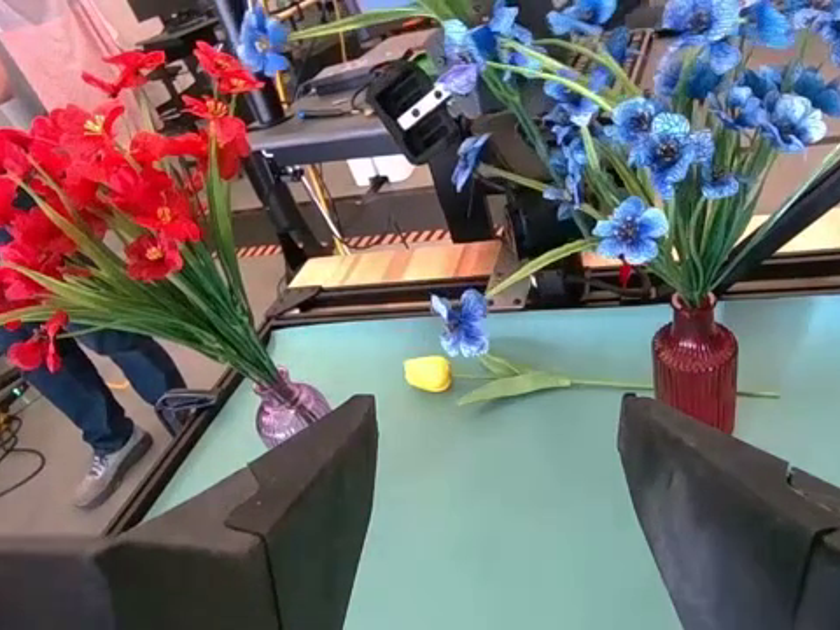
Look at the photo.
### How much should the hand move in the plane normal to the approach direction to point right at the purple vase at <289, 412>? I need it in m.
0.14 m to the left and 0.17 m down

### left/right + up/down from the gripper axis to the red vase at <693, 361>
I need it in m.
0.16 m to the right and 0.11 m down

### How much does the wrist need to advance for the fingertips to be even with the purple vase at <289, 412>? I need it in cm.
30 cm

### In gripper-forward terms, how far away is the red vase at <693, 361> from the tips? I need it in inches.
10 in

